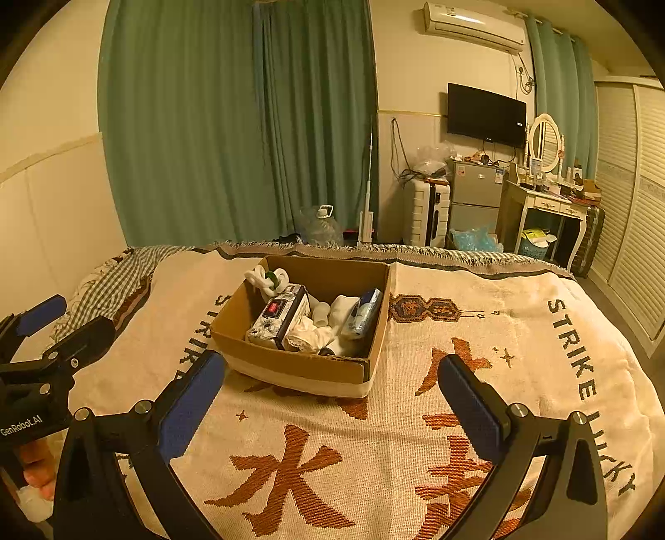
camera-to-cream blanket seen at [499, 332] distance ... 39 cm
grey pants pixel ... Grey pants not visible
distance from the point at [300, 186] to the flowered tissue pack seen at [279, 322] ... 206 cm
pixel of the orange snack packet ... Orange snack packet not found
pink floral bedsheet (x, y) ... Pink floral bedsheet not found
